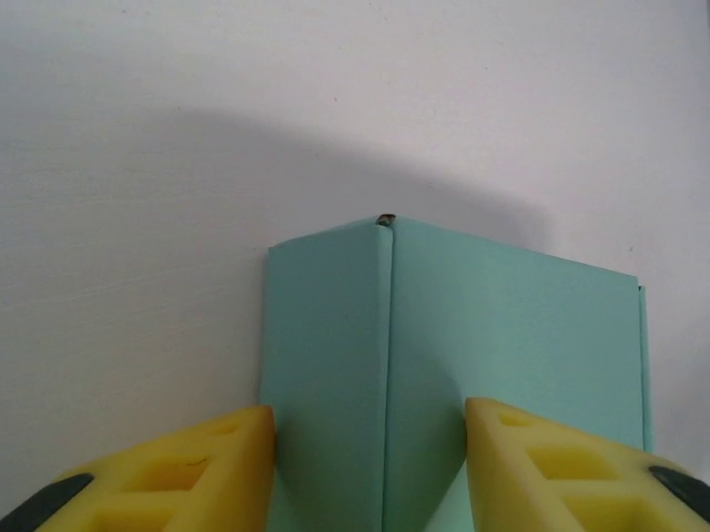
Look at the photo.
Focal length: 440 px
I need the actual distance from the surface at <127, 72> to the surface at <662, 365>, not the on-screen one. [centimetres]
38.1 cm
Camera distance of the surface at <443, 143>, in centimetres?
16.1 cm
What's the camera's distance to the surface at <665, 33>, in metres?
0.369 m
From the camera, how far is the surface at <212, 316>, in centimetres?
10.1 cm
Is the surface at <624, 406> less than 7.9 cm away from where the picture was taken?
no
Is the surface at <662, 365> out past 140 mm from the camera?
yes
